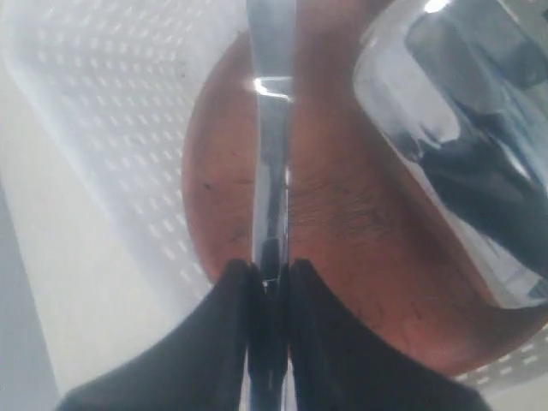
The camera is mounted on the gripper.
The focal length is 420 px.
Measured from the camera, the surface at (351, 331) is 7.8 cm away.
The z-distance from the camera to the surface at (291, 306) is 10.3 cm.
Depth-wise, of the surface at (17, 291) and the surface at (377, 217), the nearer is the surface at (377, 217).
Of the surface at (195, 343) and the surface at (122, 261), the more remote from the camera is the surface at (122, 261).
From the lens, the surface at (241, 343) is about 8.9 cm away.
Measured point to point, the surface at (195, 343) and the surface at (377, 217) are 8.6 cm apart.
